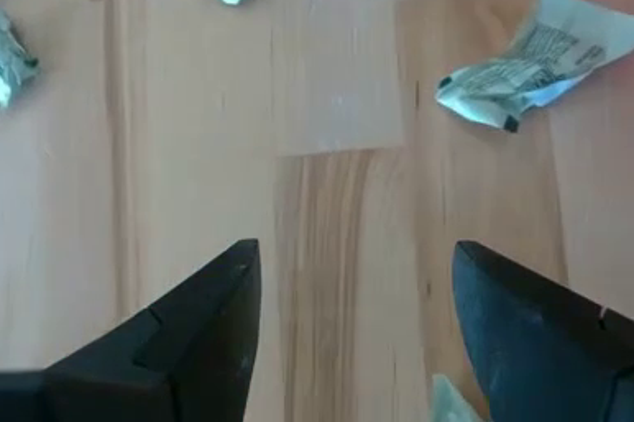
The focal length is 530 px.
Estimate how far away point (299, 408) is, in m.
0.163
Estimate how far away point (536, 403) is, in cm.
7.4
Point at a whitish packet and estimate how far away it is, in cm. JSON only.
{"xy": [577, 35], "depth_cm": 15.5}
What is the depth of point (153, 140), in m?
0.183
